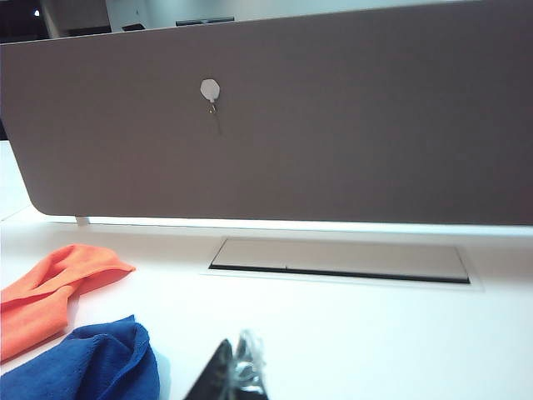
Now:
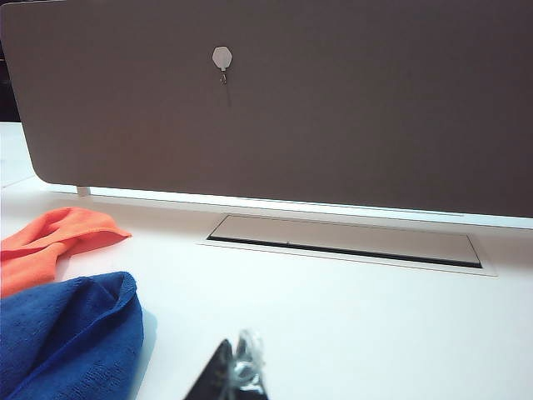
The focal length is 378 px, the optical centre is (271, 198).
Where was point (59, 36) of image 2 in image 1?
[47, 75]
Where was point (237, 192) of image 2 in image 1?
[235, 216]
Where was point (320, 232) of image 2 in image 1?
[316, 252]
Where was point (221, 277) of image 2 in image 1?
[226, 310]
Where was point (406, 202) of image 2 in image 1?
[397, 217]
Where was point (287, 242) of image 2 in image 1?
[285, 267]
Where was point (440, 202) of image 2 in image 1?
[428, 215]
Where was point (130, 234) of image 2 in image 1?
[134, 268]
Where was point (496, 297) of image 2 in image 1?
[484, 314]
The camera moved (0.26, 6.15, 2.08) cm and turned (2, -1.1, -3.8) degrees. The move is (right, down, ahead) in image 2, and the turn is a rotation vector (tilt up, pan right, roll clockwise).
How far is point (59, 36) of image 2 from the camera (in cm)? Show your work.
Same point in image 1: (47, 75)
Lens distortion: small
Corrected for the turn = (47, 75) rotated by (-2, 1.1, 3.8) degrees = (67, 77)
Shift in y = 77 - 36 = 41 px
Pixels from centre = 77 - 198 = -121 px
Depth = (focal length × move down - pixels from centre × move ahead) / shift = (378 × 6.15 - (-121) × 2.08) / 41 = (2324.7 - (-251.68)) / 41 = 2576.38 / 41 = 62.8 cm
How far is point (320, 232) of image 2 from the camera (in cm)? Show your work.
Same point in image 1: (316, 252)
Lens distortion: small
Corrected for the turn = (316, 252) rotated by (-2, 1.1, 3.8) degrees = (320, 269)
Shift in y = 269 - 232 = 37 px
Pixels from centre = 269 - 198 = 71 px
Depth = (focal length × move down - pixels from centre × move ahead) / shift = (378 × 6.15 - 71 × 2.08) / 37 = (2324.7 - 147.68) / 37 = 2177.02 / 37 = 58.8 cm
